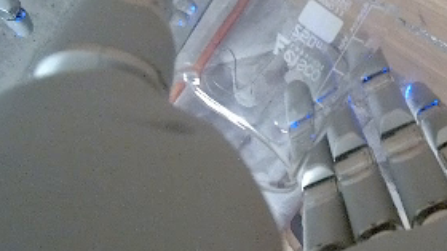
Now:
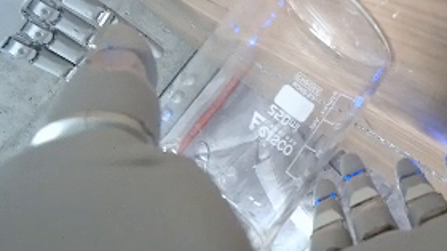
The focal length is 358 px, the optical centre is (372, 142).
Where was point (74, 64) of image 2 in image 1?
out of view
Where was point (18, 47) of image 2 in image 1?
out of view
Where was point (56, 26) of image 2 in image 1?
out of view
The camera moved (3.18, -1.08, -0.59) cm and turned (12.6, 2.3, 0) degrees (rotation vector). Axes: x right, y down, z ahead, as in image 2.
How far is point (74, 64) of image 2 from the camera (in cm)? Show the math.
Same point in image 1: out of view, so can't triangulate
Depth by eye ≈ 36.9 cm
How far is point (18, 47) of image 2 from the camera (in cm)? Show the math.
Same point in image 1: out of view, so can't triangulate
Depth by eye ≈ 32.8 cm
